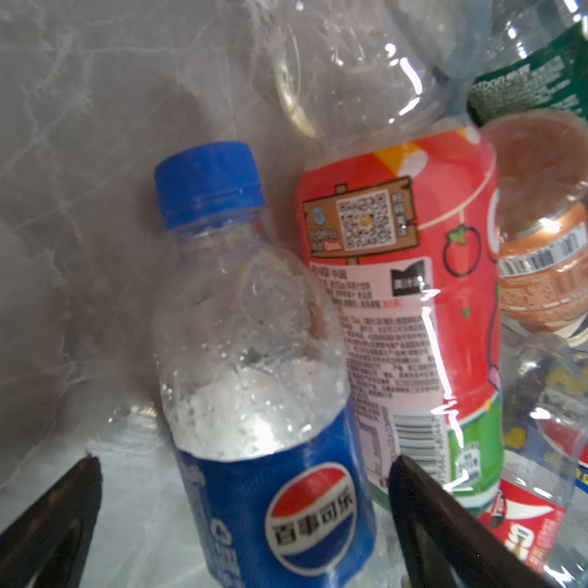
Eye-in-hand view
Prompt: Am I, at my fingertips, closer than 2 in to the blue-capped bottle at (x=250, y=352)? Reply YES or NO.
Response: YES

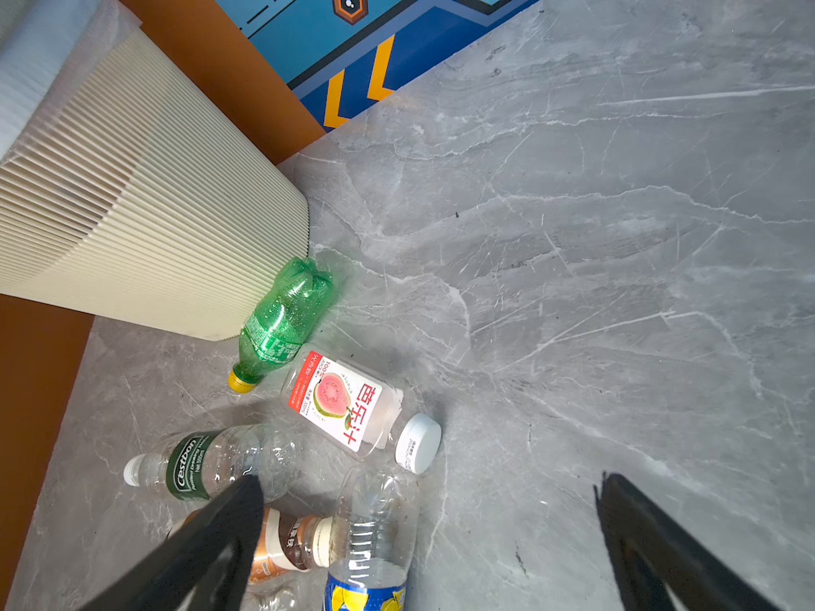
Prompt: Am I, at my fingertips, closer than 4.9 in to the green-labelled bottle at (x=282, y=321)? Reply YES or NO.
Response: NO

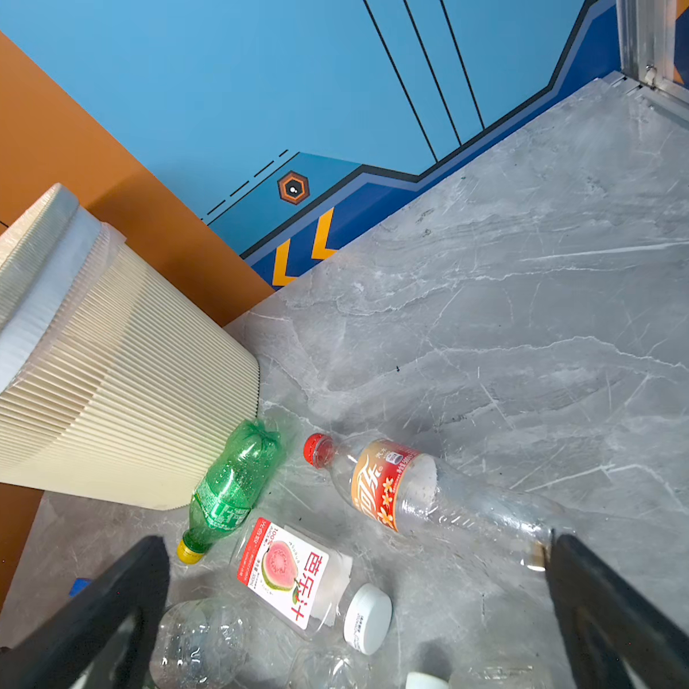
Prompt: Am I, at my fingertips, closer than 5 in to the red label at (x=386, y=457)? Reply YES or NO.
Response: NO

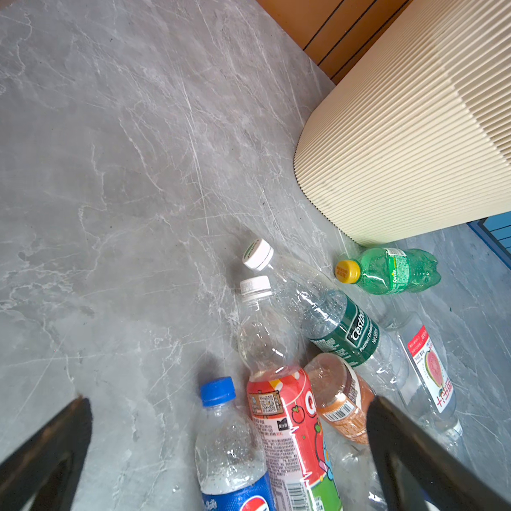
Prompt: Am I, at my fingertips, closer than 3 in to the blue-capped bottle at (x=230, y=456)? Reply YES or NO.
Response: NO

